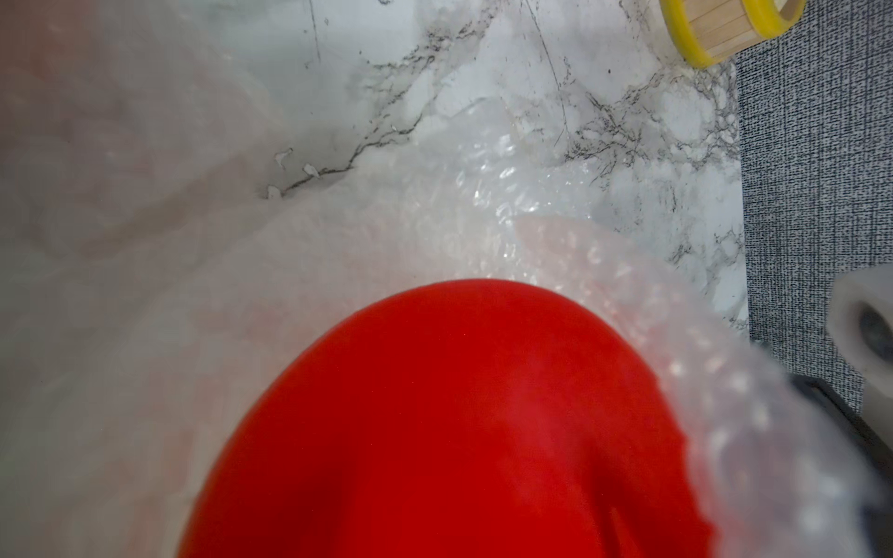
| move to the yellow steamer basket at (714, 28) in tool frame | 22.2 cm right, then 15.2 cm up, then 26.9 cm forward |
